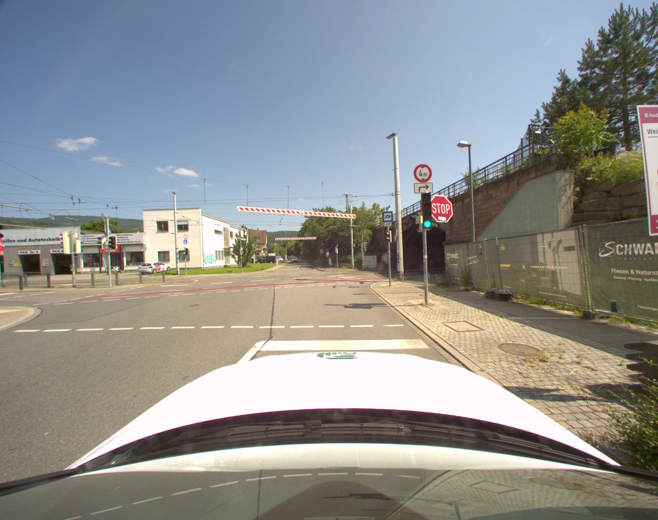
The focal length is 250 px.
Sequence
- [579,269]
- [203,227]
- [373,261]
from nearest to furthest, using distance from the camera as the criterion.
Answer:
[579,269]
[373,261]
[203,227]

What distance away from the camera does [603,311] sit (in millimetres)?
5042

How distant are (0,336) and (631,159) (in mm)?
10612

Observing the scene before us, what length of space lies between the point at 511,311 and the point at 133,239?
143 feet

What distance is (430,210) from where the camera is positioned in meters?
7.86

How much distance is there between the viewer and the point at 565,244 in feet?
18.9

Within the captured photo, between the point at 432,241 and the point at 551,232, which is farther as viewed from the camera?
the point at 432,241

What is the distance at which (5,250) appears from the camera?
30.1 m

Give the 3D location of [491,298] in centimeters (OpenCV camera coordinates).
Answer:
(519, 131, 811)

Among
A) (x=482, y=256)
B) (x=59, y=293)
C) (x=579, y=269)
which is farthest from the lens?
(x=59, y=293)

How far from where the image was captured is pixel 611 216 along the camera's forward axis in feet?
30.2

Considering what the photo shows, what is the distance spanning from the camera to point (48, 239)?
114ft

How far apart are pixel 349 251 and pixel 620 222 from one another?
30.1 metres

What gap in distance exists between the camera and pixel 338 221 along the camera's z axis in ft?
136

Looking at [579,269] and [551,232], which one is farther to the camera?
[551,232]

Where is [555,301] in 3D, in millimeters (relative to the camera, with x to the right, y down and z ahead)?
(5547, 1060, 6148)

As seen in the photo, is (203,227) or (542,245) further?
(203,227)

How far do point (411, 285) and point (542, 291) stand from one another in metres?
6.75

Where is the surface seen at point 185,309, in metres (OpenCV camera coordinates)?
(-4.79, 1.64, 7.95)

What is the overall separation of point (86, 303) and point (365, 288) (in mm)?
11911

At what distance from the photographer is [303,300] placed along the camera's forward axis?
380 inches

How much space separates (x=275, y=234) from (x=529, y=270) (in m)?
28.4

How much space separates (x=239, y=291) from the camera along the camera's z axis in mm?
12426
